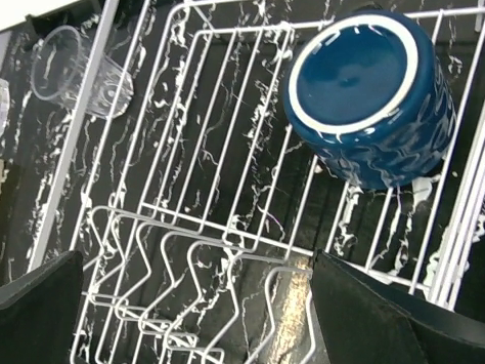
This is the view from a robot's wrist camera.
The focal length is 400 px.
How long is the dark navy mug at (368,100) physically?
approx. 114 mm
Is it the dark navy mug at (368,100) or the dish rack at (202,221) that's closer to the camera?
the dark navy mug
